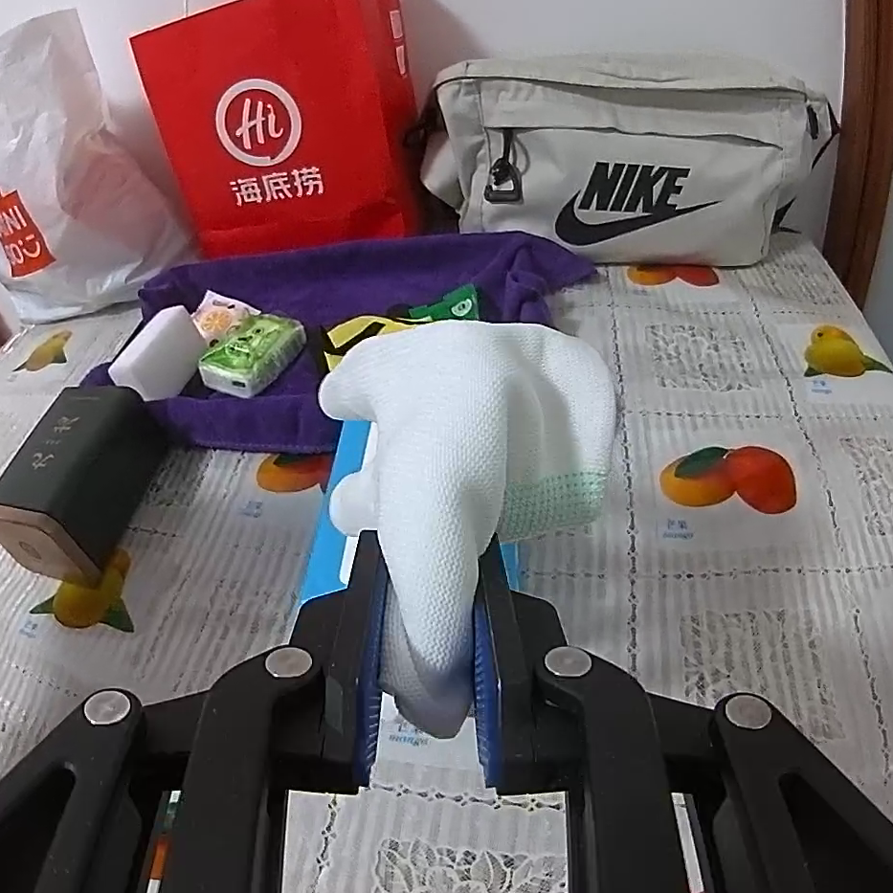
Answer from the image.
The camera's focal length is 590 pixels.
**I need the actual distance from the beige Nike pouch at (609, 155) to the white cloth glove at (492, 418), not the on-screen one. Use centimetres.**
approx 40.5 centimetres

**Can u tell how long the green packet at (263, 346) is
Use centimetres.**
Somewhere around 8.2 centimetres.

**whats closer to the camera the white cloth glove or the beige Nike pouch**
Going with the white cloth glove.

